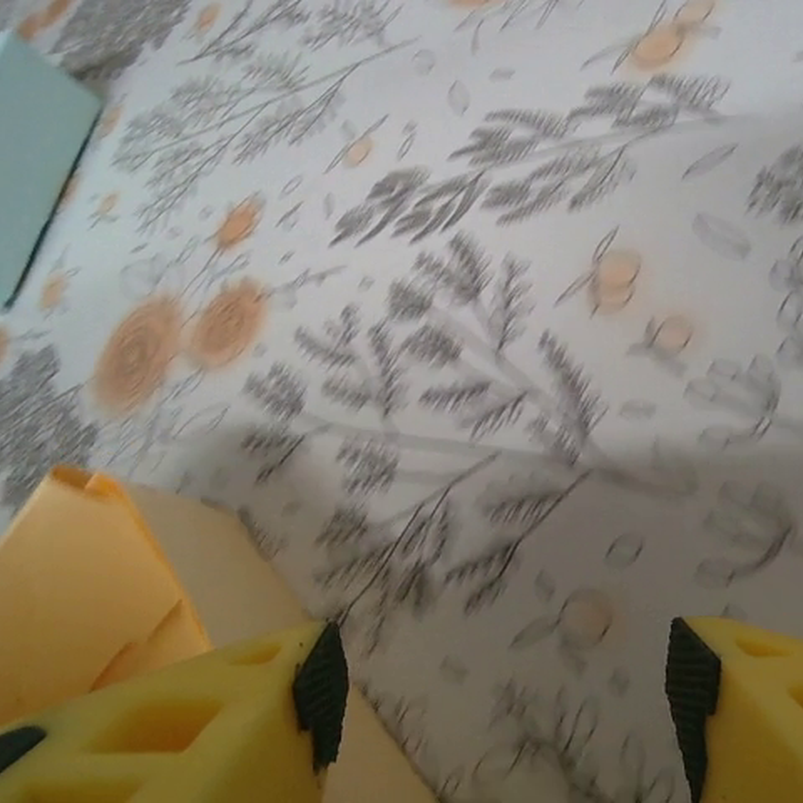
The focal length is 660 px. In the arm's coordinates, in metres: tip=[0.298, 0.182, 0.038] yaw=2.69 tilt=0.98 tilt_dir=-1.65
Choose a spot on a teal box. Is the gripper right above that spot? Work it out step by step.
Teal box: pixel (29, 116)
Where the gripper would land: (576, 659)
Gap right in the image ≈ -0.213 m
Gap up in the image ≈ 0.218 m
Image right, in the arm's axes = (cos(yaw), sin(yaw)) = (cos(2.69), sin(2.69)) = (-0.900, 0.436)
Image up, in the arm's axes = (-sin(yaw), cos(yaw)) = (-0.436, -0.900)
Move = gap right × image right + gap up × image up = -0.213 × (-0.900, 0.436) + 0.218 × (-0.436, -0.900) = (0.097, -0.289) m
New position = tip + move = (0.298, 0.182) + (0.097, -0.289) = (0.395, -0.107) m
Distance to move = √(0.097² + (-0.289)²) = 0.305 m
Lined up (within 0.02 m)? 0.305 ≥ 0.02, so no
